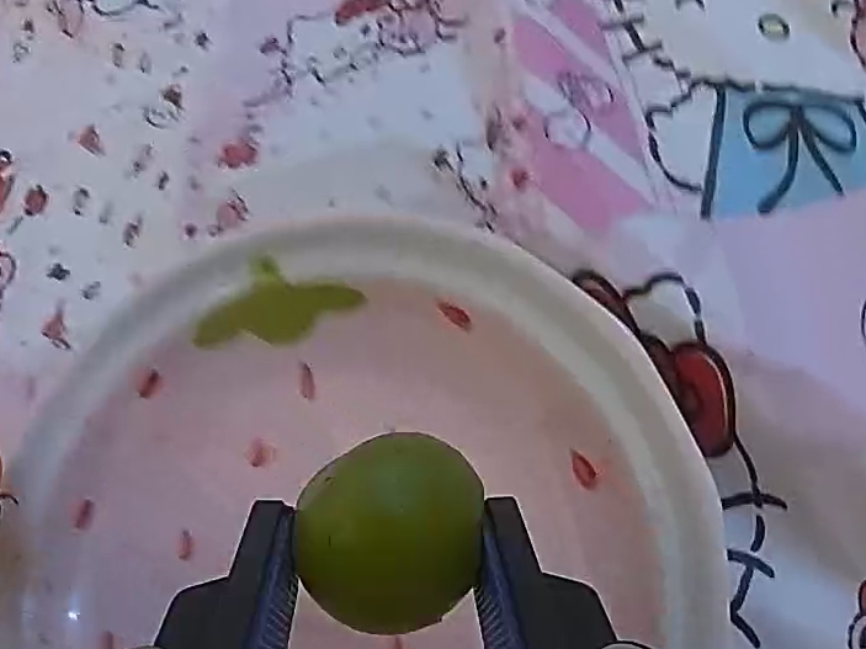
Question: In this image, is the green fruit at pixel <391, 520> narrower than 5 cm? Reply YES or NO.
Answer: YES

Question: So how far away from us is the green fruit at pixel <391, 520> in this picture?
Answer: 10.7 cm

